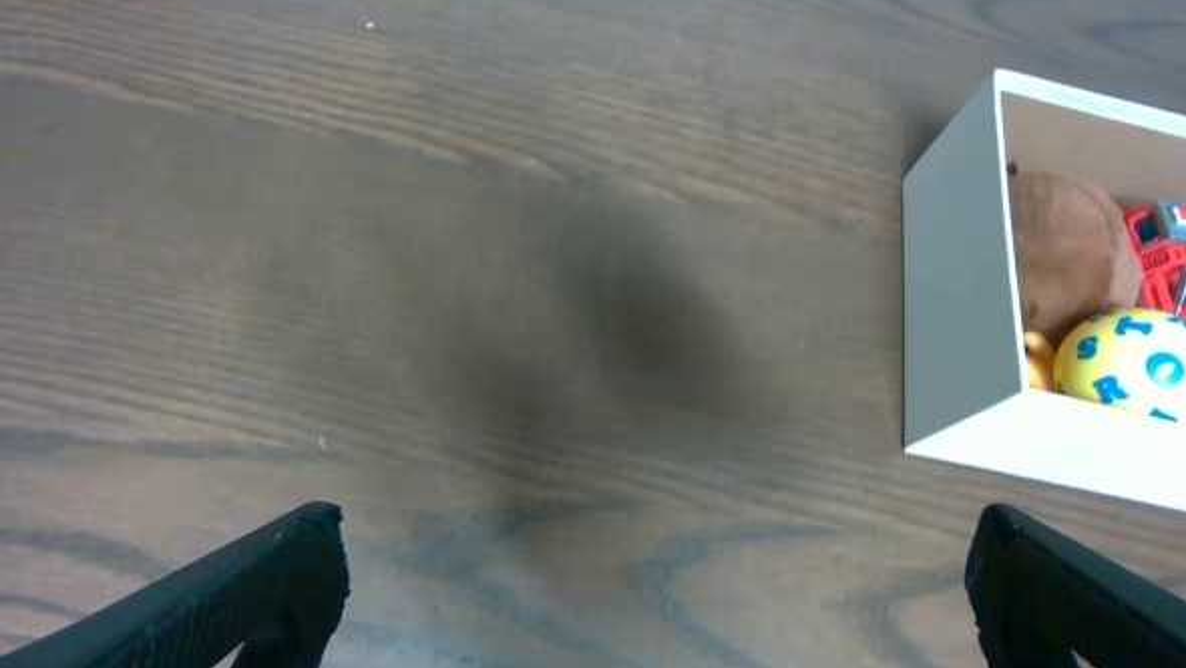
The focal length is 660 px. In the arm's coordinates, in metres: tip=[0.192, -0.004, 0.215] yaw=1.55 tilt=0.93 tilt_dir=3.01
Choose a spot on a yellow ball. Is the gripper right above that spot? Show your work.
Yellow ball: pixel (1136, 361)
Spot straight below the gripper: (565, 603)
Error right in the image ≈ 0.236 m
Error up in the image ≈ 0.096 m
Image right, in the arm's axes = (cos(yaw), sin(yaw)) = (cos(1.55), sin(1.55)) = (0.021, 1.000)
Image up, in the arm's axes = (-sin(yaw), cos(yaw)) = (-1.000, 0.021)
Move = error right × image right + error up × image up = 0.236 × (0.021, 1.000) + 0.096 × (-1.000, 0.021) = (-0.091, 0.238) m
Target = tip + move = (0.192, -0.004) + (-0.091, 0.238) = (0.101, 0.234) m
Length of the move = √((-0.091)² + 0.238²) = 0.255 m
Lined up (within 0.02 m)? 0.255 ≥ 0.02, so no
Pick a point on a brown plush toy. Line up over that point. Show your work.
Brown plush toy: pixel (1078, 264)
Spot straight below the gripper: (565, 603)
Error right in the image ≈ 0.238 m
Error up in the image ≈ 0.154 m
Image right, in the arm's axes = (cos(yaw), sin(yaw)) = (cos(1.55), sin(1.55)) = (0.021, 1.000)
Image up, in the arm's axes = (-sin(yaw), cos(yaw)) = (-1.000, 0.021)
Move = error right × image right + error up × image up = 0.238 × (0.021, 1.000) + 0.154 × (-1.000, 0.021) = (-0.149, 0.241) m
Target = tip + move = (0.192, -0.004) + (-0.149, 0.241) = (0.043, 0.237) m
Length of the move = √((-0.149)² + 0.241²) = 0.283 m
Lined up before moving (within 0.02 m)? 0.283 ≥ 0.02, so no
